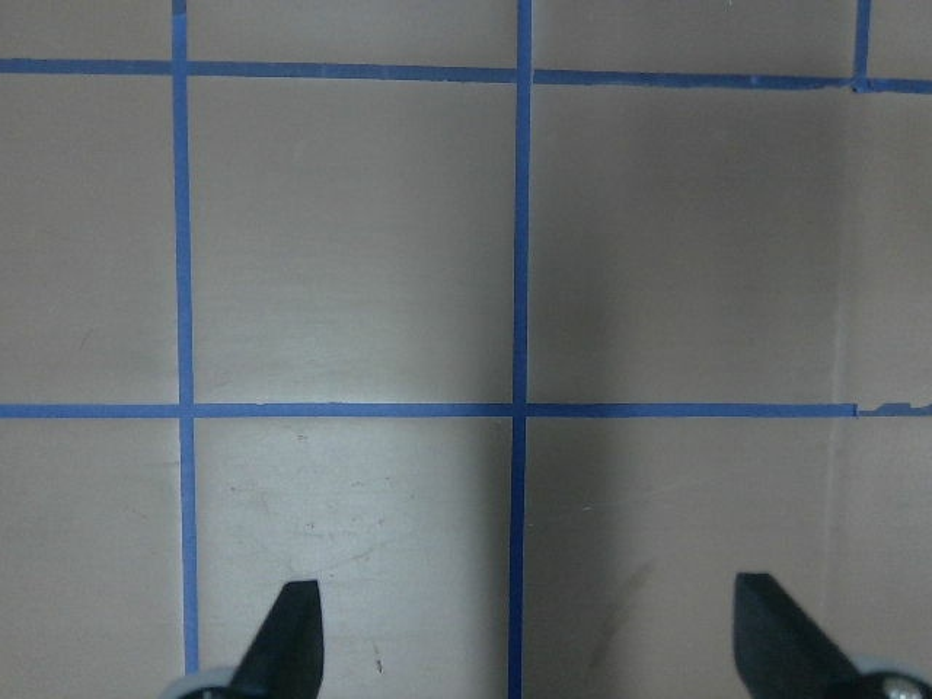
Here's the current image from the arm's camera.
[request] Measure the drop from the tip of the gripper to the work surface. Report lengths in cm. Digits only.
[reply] 33.7
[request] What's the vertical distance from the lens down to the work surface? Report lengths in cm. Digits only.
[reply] 49.1
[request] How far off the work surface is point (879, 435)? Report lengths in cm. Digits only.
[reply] 0.0
